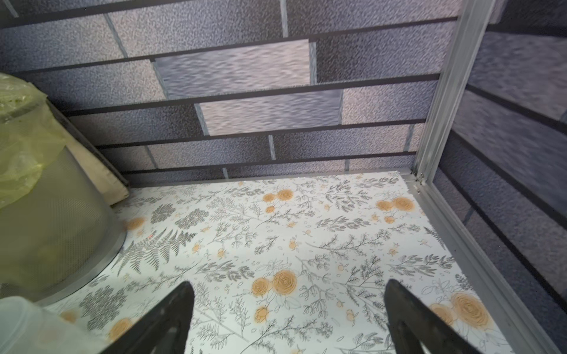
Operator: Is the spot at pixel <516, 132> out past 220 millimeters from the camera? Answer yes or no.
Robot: yes
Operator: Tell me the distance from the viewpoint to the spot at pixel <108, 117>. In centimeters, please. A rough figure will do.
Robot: approximately 52 centimeters
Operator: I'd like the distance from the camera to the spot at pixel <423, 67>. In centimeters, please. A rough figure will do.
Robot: approximately 43 centimeters
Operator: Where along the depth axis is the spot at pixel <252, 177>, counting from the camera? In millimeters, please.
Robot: approximately 606 millimeters
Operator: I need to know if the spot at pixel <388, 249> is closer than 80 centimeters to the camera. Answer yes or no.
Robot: yes
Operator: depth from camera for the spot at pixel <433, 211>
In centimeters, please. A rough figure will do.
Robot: approximately 43 centimeters
